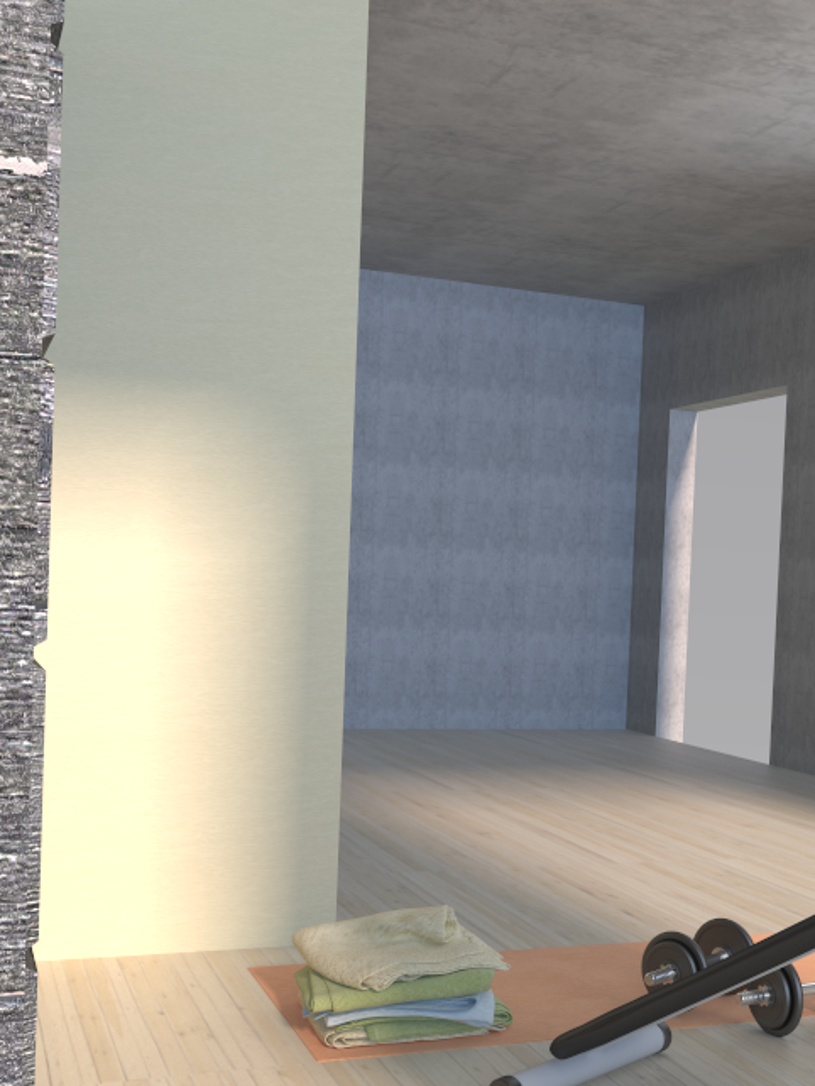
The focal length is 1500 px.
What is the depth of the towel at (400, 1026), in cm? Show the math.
Endpoints: (317, 1032), (510, 1015)
True size: about 40.8 cm
Apparent size = sqrt((510 - 317)^2 + (1032 - 1015)^2) = 194 px
Distance = focal length * true size / apparent size = 1500 * 40.8 / 194 = 315.5 cm
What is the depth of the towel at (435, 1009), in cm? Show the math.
Endpoints: (318, 1021), (493, 994)
True size: about 37.0 cm
Apparent size = sqrt((493 - 318)^2 + (1021 - 994)^2) = 177 px
Distance = focal length * true size / apparent size = 1500 * 37.0 / 177 = 313.6 cm
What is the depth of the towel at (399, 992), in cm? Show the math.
Endpoints: (296, 983), (490, 987)
True size: about 40.1 cm
Apparent size = sqrt((490 - 296)^2 + (987 - 983)^2) = 194 px
Distance = focal length * true size / apparent size = 1500 * 40.1 / 194 = 310.1 cm
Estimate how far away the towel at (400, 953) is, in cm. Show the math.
Endpoints: (292, 936), (508, 966)
True size: about 45.3 cm
Apparent size = sqrt((508 - 292)^2 + (966 - 936)^2) = 218 px
Distance = focal length * true size / apparent size = 1500 * 45.3 / 218 = 311.7 cm
